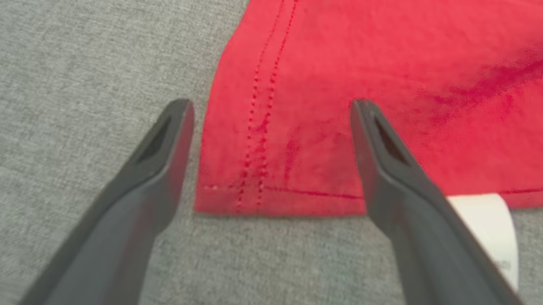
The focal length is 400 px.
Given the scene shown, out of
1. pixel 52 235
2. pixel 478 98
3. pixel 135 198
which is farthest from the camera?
pixel 478 98

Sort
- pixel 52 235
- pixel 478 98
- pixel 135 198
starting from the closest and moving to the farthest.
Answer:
pixel 135 198 < pixel 52 235 < pixel 478 98

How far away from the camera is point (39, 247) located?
10.9cm

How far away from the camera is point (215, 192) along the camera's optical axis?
113 millimetres

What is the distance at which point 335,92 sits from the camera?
12.1 cm

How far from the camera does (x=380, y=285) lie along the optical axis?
11.6cm

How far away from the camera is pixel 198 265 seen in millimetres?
112

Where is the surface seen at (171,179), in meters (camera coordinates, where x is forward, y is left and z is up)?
(0.087, 0.022, -0.006)

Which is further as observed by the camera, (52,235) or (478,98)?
(478,98)

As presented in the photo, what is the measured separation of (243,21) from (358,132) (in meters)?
0.063

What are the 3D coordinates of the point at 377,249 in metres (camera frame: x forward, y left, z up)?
(0.119, -0.030, -0.027)

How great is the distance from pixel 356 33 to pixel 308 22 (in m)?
0.017

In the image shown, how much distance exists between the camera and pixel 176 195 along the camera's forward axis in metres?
0.090

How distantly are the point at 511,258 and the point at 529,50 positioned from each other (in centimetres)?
6.6

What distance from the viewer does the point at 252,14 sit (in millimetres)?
136

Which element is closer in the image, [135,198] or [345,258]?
[135,198]

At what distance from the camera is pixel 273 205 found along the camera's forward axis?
0.116 meters

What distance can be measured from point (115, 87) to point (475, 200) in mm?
114

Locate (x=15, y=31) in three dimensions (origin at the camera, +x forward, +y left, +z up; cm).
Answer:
(12.8, 8.9, 4.1)

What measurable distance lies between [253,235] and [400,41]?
0.252 feet

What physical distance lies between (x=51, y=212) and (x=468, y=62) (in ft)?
0.437

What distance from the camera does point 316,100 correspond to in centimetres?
12.0
